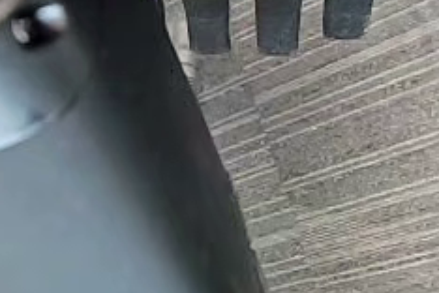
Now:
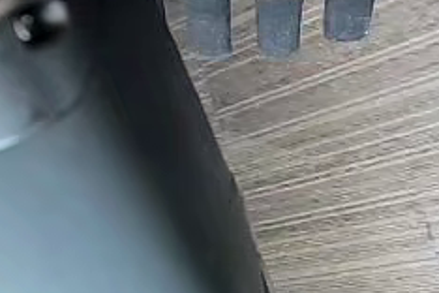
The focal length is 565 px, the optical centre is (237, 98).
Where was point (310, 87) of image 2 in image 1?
[395, 154]
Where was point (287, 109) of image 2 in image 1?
[369, 180]
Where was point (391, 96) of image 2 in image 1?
out of view
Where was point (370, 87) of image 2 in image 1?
out of view
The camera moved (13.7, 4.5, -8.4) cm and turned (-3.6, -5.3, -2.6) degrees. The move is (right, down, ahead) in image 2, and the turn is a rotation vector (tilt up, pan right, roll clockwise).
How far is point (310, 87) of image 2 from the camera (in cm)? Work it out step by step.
In image 1: (395, 154)
Lens distortion: small
Corrected for the turn = (395, 154) rotated by (3.6, 5.3, 2.6) degrees = (450, 128)
Parallax in x = 450 - 310 = 140 px
Pixels from centre = 450 - 237 = 213 px
Depth = (focal length · move right - pixels from centre · move ahead) / parallax = (565 · 13.7 - 213 · (-8.4)) / 140 = (7740.5 - (-1789.2)) / 140 = 9529.7 / 140 = 68.1 cm
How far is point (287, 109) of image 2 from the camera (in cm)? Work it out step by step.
In image 1: (369, 180)
Lens distortion: small
Corrected for the turn = (369, 180) rotated by (3.6, 5.3, 2.6) degrees = (421, 153)
Parallax in x = 421 - 287 = 134 px
Pixels from centre = 421 - 237 = 184 px
Depth = (focal length · move right - pixels from centre · move ahead) / parallax = (565 · 13.7 - 184 · (-8.4)) / 134 = (7740.5 - (-1545.6)) / 134 = 9286.1 / 134 = 69.3 cm
